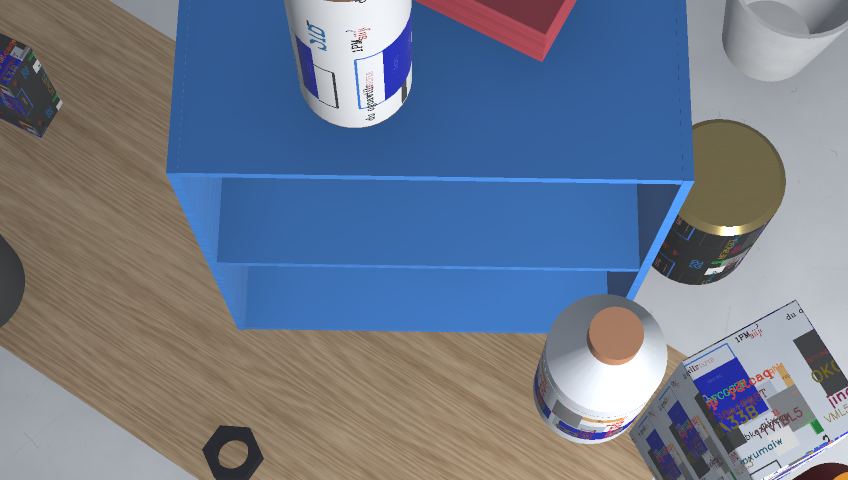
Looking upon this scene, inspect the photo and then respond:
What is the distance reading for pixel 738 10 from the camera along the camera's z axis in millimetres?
924

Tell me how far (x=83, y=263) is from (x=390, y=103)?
0.366 metres

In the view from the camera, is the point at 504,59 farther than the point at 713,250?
No

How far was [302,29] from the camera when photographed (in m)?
0.593

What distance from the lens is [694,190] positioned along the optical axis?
856 millimetres

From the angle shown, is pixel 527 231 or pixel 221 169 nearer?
pixel 221 169

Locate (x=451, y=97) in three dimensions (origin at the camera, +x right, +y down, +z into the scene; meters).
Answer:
(0.013, -0.067, 0.684)

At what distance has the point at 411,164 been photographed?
67.4cm

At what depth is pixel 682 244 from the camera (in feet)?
2.907

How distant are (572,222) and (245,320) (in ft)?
0.794

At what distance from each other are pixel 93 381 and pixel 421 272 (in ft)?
0.726

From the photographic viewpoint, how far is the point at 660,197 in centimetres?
73.6

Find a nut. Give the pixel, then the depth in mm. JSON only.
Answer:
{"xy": [224, 438], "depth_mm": 904}

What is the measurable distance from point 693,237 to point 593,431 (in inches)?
5.17

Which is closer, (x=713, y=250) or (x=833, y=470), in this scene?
(x=833, y=470)

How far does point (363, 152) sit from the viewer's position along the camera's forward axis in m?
0.676

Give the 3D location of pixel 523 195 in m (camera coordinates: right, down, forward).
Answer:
(0.056, -0.025, 0.817)

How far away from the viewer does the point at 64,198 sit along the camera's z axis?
0.968 metres
